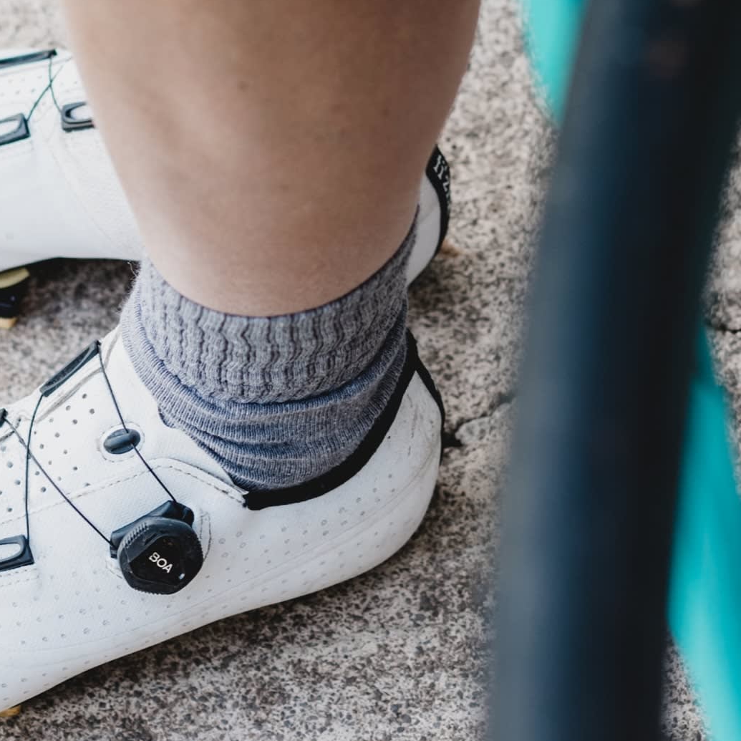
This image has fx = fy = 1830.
Taking depth into account, what's the distance between pixel (x=598, y=356) and the white cycling shoe seen at (x=12, y=555) (centimetres)? Tell me briefly.

32.1 cm or so.

Estimate how far from the lens the ribbed sock cuff is. Measure in centimetres. Answer in a sentence.

It's about 55.7 cm away.

distance camera the white cycling shoe seen at (x=12, y=555)
Measure in centimetres. Tell me briefly.

About 62.2 cm.

i need the depth for pixel (x=536, y=391)
Measure in centimetres. Answer in a sentence.

The depth is 34.8 cm.

Does pixel (x=257, y=66) or pixel (x=598, y=356) sit farther from the camera? Answer in a sentence.

Pixel (x=257, y=66) is deeper.

Using depth, how far is pixel (x=536, y=391) from the ribbed sock cuff seen at (x=271, y=372) (centimetres)? Tell me briefly.

Estimated: 21.4 cm.

How far from the camera would you say pixel (x=631, y=134) is (centimetres)? Answer in a sentence.

The camera is 35.1 cm from pixel (x=631, y=134).

